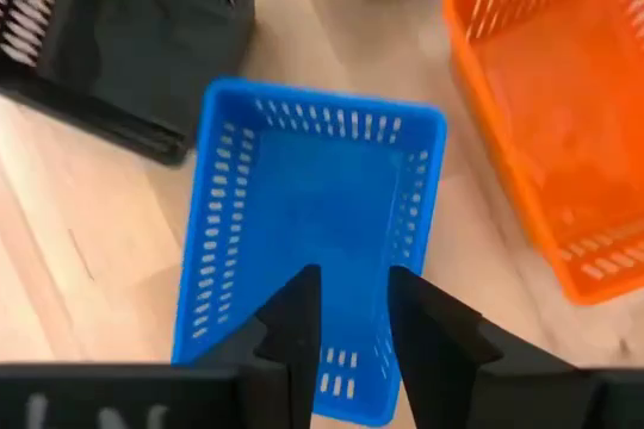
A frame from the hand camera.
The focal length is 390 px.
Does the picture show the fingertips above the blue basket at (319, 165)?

No.

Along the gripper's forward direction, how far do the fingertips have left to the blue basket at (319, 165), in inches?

Still 5.3 in.

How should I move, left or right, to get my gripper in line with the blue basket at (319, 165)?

Confirmed: left.

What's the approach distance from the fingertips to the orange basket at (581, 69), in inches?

Around 5.2 in forward.

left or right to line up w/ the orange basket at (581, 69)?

Right, judging by the image.

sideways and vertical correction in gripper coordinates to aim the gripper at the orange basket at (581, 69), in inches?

You'd move 5.2 in right and 2.2 in up.

